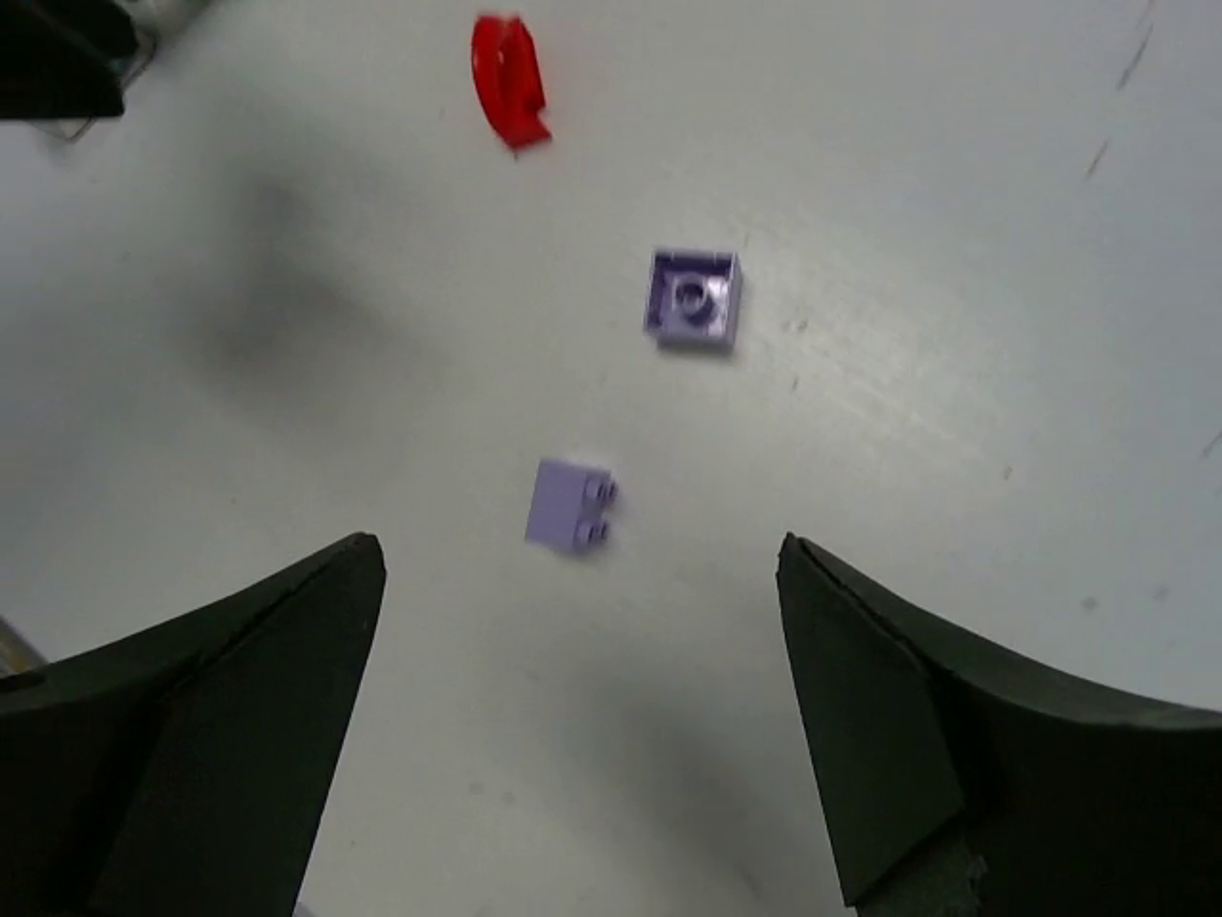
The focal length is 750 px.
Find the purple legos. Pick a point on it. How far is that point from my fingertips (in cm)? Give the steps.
Where the fingertips would meet: at (579, 553), depth ≈ 14.9 cm
Purple legos: at (571, 509), depth ≈ 27.9 cm
Ahead = object depth - fingertip depth = 27.9 - 14.9 = 13.0 cm
Right of the fingertips ≈ -0.8 cm
Down from the fingertips ≈ -0.2 cm
Straight-line distance = √(ahead² + right² + down²) = √(13.0² + (-0.8)² + (-0.2)²) = 13.0 cm
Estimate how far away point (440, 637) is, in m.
0.33
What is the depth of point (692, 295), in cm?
28.4
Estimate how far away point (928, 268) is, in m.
0.28
